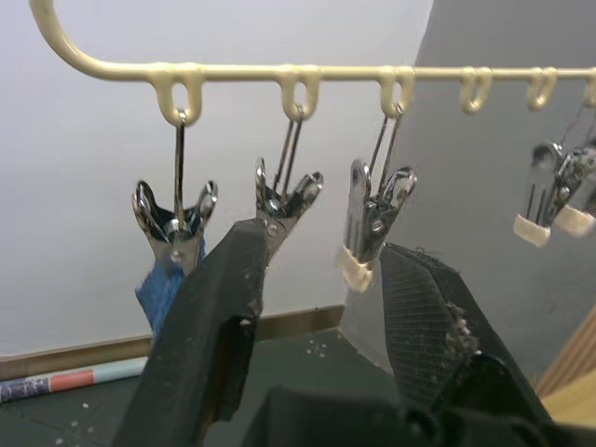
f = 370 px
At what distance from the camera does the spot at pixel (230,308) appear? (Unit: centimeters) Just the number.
6.5
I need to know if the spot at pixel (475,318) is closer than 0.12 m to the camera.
Yep.
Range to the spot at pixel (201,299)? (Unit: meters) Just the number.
0.067
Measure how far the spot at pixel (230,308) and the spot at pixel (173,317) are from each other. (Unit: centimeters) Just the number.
1.0
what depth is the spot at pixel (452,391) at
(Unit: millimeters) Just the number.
65
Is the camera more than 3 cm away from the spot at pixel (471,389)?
Yep.
